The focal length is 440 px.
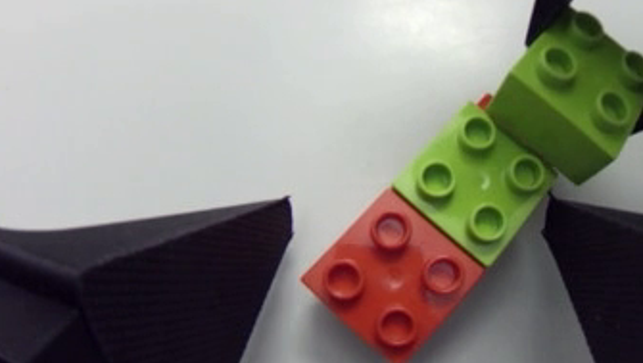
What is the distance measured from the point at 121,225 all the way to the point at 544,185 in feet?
0.310

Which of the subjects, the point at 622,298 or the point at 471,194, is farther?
the point at 471,194

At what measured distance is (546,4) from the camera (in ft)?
0.271

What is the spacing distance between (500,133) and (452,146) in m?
0.013

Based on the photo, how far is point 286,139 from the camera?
140 millimetres

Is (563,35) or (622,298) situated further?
(563,35)

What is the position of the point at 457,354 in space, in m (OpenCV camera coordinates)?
(0.037, 0.053, 0.118)

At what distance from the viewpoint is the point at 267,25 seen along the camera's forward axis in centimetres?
15.2

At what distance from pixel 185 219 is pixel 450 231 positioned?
0.192 feet

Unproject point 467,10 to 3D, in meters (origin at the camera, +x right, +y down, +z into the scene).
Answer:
(0.053, -0.062, 0.144)

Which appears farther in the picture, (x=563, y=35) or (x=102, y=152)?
(x=102, y=152)

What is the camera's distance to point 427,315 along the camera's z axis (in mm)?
96

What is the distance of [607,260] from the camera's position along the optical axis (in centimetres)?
7.1

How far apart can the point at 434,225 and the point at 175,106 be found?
9.8cm

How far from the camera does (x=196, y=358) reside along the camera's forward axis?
7.8cm

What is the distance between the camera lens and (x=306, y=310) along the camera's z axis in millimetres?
127

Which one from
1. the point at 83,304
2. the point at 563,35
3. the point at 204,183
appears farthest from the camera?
the point at 204,183

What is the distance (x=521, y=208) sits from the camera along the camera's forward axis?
98mm

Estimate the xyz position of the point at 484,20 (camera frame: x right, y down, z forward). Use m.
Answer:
(0.059, -0.058, 0.143)

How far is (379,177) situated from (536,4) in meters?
0.070

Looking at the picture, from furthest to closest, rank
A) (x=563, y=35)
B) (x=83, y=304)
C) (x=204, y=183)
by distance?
1. (x=204, y=183)
2. (x=563, y=35)
3. (x=83, y=304)

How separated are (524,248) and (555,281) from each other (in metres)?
0.015

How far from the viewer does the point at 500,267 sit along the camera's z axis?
122mm
